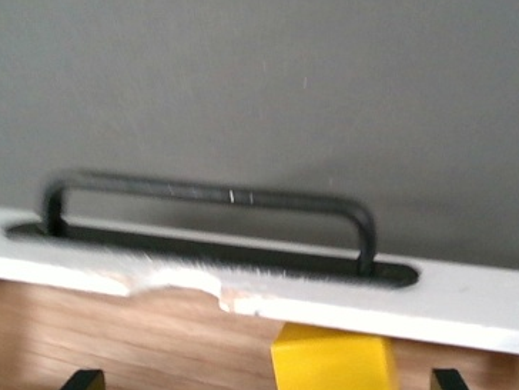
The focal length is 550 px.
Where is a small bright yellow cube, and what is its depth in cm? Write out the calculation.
Position in the image: (335, 376)
Edge pixels: (277, 385), (395, 378)
Size in pixels = sqrt((395 - 277)**2 + (385 - 378)**2) = 118 px
True size ~ 5.4 cm
Depth = focal length * true size / size in pixels = 550 * 5.4 / 118 = 25.2 cm
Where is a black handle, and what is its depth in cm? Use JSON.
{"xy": [87, 180], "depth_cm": 27.3}
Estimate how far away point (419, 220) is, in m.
0.390
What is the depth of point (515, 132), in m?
0.368
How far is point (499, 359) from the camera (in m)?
0.282
